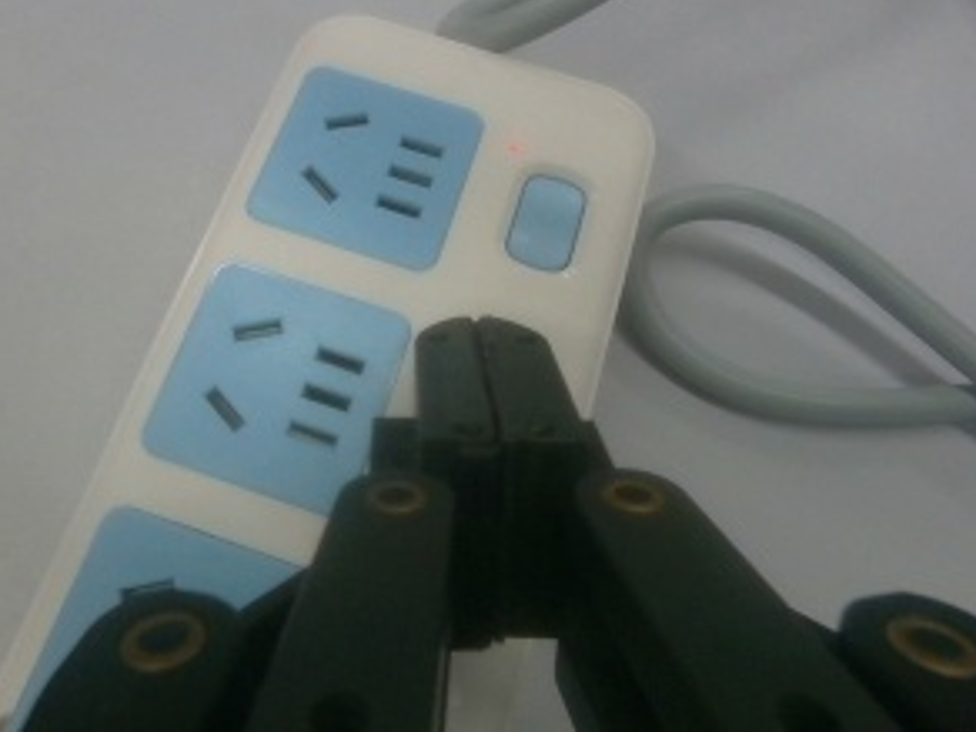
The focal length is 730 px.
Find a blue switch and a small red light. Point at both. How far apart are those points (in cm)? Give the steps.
Blue switch: pixel (546, 218), depth: about 12.7 cm
Small red light: pixel (513, 145), depth: about 13.1 cm
Difference across the image: about 1.5 cm
Depth difference = 13.1 - 12.7 = 0.4 cm
Total distance = sqrt(difference across the image^2 + depth difference^2) = sqrt(1.5^2 + 0.4^2) = 1.6 cm
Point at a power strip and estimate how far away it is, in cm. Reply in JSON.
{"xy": [205, 332], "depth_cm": 11.7}
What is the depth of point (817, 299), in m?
0.15
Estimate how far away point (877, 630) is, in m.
0.06
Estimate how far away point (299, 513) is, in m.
0.11
